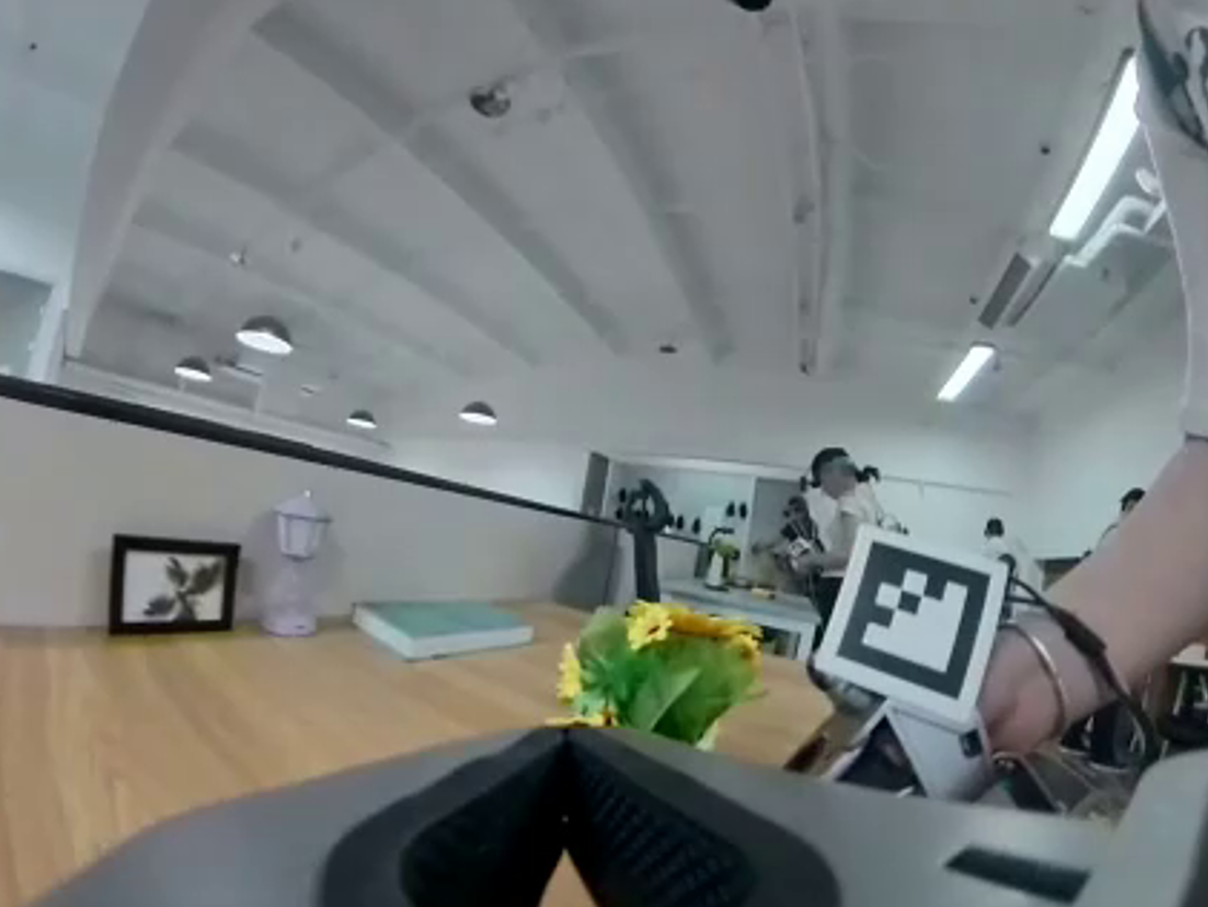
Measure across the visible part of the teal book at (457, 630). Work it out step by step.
Real size ≈ 26.5 cm
Opposite edges: (360, 630), (532, 630)
Apparent size = 532 − 360 = 172 px
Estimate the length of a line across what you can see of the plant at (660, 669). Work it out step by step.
Real size ≈ 13.1 cm
Opposite edges: (565, 651), (757, 688)
Apparent size = √((757 − 565)² + (688 − 651)²) = 196 px
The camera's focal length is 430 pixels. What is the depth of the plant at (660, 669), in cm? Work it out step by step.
Distance = focal length × real size / apparent size = 430 × 13.1 / 196 = 28.7 cm
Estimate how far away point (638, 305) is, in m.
4.57
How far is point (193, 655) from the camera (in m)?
0.36
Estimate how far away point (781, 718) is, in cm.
49.2
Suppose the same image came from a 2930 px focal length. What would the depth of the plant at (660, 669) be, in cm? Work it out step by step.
Distance = focal length × real size / apparent size = 2930 × 13.1 / 196 = 195.8 cm
